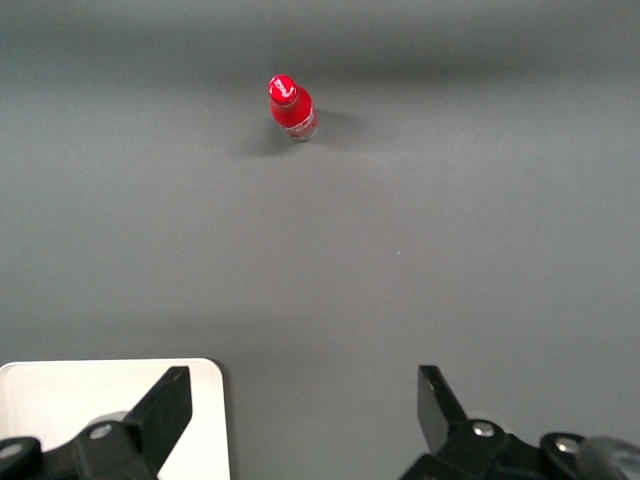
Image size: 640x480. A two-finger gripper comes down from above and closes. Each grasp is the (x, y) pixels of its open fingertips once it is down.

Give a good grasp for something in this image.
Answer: [[266, 114], [311, 95]]

